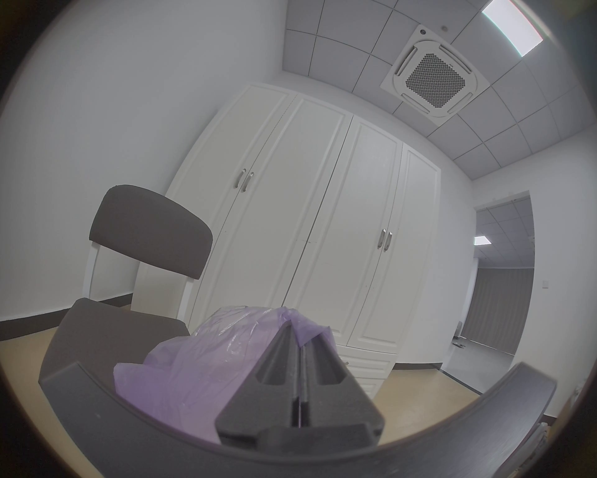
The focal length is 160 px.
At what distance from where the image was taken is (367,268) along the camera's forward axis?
78.6 cm

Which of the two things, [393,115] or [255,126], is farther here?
[393,115]

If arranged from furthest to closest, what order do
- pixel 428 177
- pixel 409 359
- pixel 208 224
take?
pixel 409 359, pixel 428 177, pixel 208 224

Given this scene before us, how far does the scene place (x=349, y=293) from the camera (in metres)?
0.764

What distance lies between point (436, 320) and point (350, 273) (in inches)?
66.86

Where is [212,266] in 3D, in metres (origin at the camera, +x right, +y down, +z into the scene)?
(-0.401, 0.126, 0.697)

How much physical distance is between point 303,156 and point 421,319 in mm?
1947

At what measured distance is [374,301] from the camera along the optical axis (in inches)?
30.52

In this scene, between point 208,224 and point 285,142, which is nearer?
point 208,224

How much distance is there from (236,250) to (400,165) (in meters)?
1.092

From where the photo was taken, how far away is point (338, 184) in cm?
80.4

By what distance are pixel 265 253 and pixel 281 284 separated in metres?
0.163

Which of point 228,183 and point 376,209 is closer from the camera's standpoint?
point 228,183

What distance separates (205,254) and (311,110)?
1.000 m

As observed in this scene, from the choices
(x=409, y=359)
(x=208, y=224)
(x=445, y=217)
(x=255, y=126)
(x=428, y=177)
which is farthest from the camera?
(x=445, y=217)

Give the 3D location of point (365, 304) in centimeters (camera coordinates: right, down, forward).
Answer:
(35.0, 33.8, 76.9)

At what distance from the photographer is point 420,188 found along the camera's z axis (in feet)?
2.870

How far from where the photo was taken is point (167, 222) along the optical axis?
0.405 metres

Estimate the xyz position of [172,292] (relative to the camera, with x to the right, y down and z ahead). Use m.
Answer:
(-0.632, 0.261, 0.658)

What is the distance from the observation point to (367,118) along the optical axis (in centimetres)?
149.3

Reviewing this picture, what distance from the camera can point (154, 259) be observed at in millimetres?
382

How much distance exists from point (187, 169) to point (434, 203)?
5.051 ft

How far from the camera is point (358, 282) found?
77.3cm
